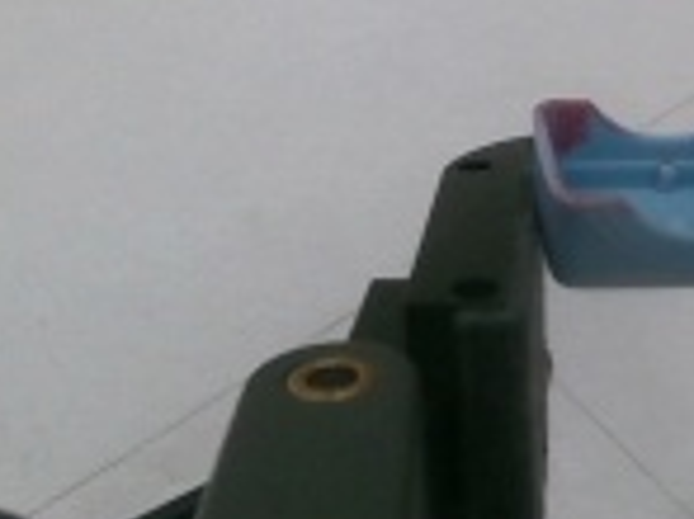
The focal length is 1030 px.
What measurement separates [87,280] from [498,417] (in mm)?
126

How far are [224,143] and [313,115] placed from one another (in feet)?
0.057

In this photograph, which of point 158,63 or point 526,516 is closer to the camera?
point 526,516

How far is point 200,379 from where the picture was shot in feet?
0.567

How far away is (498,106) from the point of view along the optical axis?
0.200m

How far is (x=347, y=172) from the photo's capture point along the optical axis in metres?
0.196

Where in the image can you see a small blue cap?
(691, 195)

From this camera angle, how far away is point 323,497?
6.5 cm

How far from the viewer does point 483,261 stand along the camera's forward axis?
81 mm

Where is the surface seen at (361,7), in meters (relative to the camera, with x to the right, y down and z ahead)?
(0.004, -0.053, 0.226)

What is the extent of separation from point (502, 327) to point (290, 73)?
0.148m

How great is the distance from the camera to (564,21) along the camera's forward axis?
0.213m

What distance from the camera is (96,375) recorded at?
0.581 ft

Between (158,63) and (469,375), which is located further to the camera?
(158,63)

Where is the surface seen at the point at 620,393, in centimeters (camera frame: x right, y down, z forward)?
(4.2, 2.1, 15.5)

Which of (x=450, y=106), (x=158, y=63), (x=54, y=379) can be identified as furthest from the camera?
(x=158, y=63)

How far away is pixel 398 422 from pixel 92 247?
13.4cm

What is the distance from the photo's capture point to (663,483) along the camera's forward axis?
144mm
